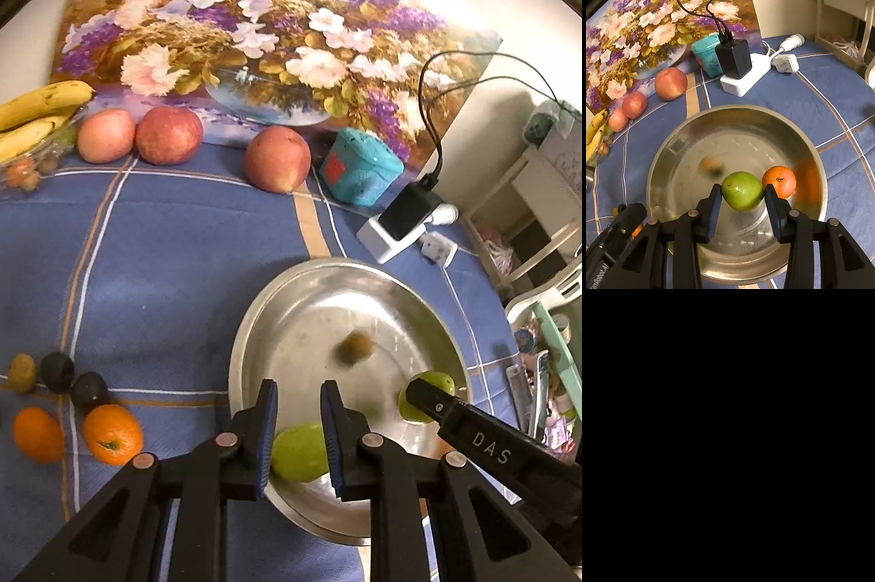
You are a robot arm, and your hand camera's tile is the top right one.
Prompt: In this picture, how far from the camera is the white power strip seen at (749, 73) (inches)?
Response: 8.7 inches

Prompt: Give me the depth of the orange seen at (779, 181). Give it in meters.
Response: 0.128 meters

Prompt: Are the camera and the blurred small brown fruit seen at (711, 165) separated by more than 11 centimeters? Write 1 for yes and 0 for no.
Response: 1

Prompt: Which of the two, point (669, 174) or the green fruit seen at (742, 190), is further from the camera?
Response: Point (669, 174)

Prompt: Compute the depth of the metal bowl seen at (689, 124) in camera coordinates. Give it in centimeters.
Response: 19.5 centimeters

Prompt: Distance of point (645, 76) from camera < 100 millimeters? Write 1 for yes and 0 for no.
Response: 0

